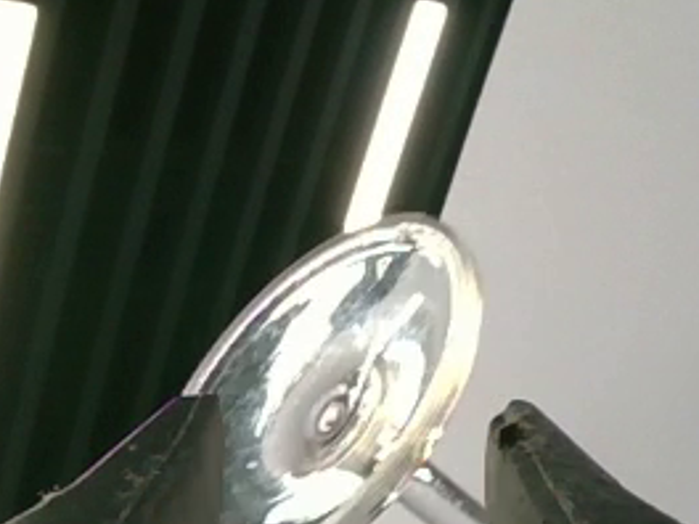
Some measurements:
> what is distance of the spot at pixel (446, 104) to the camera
The spot at pixel (446, 104) sits about 103.9 inches away.
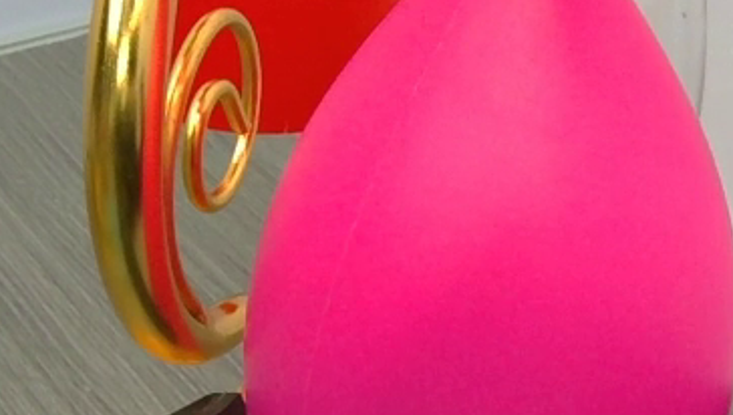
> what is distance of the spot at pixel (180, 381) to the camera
The spot at pixel (180, 381) sits about 15.4 inches away.
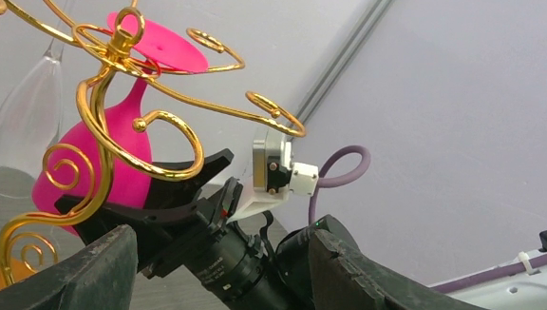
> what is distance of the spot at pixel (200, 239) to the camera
The spot at pixel (200, 239) sits about 11.5 inches away.
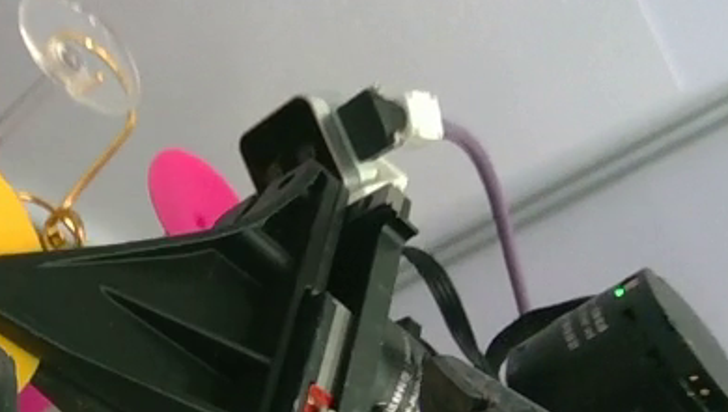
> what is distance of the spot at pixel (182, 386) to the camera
The spot at pixel (182, 386) sits about 7.9 inches away.
